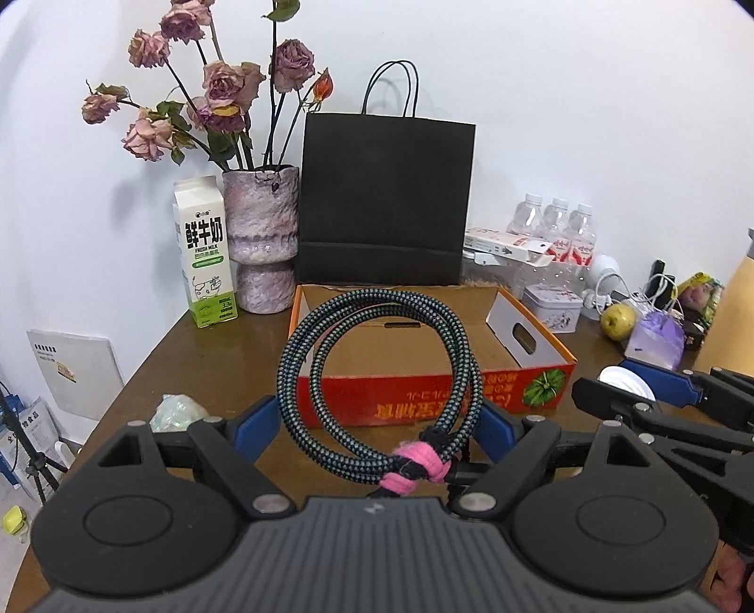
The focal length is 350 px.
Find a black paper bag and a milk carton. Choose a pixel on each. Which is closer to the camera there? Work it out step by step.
Black paper bag: at (383, 203), depth: about 50.6 cm
Milk carton: at (200, 207), depth: about 45.2 cm
Compare the depths: 45.2 < 50.6
Closer to the camera: milk carton
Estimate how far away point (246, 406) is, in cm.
37.7
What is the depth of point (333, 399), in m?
0.335
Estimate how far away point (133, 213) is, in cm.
59.4
